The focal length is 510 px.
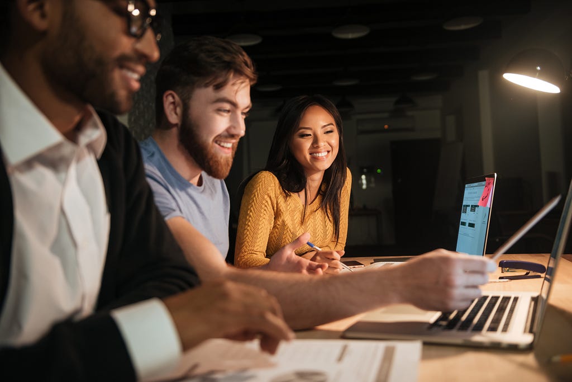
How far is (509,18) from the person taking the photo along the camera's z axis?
23.1 ft

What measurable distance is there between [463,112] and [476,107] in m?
0.79

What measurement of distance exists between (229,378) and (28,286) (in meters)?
0.31

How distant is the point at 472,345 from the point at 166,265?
1.90ft

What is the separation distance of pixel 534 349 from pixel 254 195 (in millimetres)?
1533

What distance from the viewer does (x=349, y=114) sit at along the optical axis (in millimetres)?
11148

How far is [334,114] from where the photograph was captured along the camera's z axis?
2.70m

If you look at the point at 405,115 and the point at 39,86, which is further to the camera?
the point at 405,115

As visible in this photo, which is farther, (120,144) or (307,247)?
(307,247)

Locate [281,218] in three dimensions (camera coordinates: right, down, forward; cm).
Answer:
(-2, 13, 235)

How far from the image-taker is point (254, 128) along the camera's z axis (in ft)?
36.8

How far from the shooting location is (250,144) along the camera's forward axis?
11188mm

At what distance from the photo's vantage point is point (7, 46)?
2.61 feet

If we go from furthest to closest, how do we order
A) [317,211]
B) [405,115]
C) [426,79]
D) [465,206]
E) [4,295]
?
[405,115] > [426,79] > [317,211] > [465,206] > [4,295]

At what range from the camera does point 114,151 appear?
0.99 meters

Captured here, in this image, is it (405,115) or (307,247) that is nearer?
(307,247)

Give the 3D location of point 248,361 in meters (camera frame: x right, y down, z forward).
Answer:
(-0.06, 0.26, 0.76)

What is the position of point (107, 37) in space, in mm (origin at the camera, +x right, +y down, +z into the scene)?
(-279, -240, 792)

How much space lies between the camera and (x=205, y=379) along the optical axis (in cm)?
69

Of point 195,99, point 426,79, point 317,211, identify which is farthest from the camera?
point 426,79

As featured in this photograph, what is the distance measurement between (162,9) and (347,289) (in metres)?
5.76

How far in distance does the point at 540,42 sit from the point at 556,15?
19.9 inches

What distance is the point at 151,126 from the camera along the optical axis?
586cm
